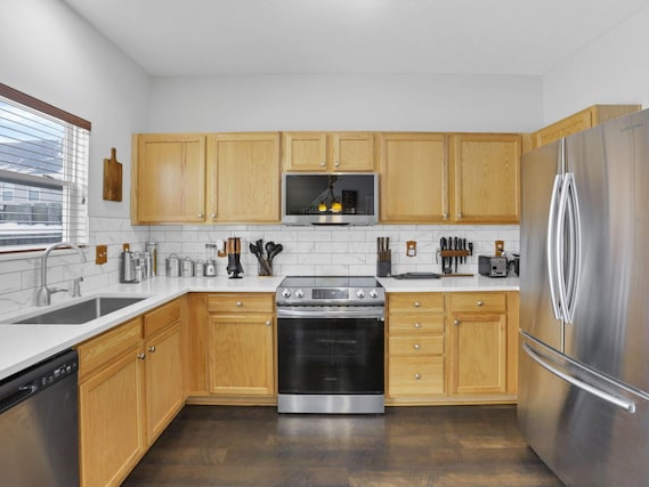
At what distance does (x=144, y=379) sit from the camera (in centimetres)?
215

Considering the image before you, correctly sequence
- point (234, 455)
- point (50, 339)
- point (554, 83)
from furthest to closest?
point (554, 83), point (234, 455), point (50, 339)

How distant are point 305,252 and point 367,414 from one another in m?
1.40

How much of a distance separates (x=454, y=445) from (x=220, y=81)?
331cm

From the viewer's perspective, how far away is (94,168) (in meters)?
2.70

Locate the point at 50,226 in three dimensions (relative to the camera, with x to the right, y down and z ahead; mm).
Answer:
(-1613, -101, 2336)

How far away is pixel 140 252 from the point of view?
10.6 ft

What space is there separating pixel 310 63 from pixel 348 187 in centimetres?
109

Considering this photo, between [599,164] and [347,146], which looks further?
[347,146]

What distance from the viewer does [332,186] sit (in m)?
3.05

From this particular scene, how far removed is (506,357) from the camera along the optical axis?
2864 mm

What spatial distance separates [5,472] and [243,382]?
1.71m

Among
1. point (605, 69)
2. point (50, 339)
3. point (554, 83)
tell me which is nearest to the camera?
point (50, 339)

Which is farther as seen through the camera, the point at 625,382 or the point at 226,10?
the point at 226,10

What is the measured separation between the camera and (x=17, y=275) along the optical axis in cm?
201

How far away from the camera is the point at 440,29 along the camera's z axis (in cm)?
267

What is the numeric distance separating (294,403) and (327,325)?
59 centimetres

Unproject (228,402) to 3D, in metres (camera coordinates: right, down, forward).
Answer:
(-0.71, 1.17, 2.91)

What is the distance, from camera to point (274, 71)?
132 inches

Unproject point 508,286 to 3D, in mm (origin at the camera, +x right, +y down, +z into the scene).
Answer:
(1341, 317, 2871)

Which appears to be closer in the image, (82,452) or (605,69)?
(82,452)

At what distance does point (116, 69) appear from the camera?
116 inches

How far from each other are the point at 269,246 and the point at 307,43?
1616 millimetres
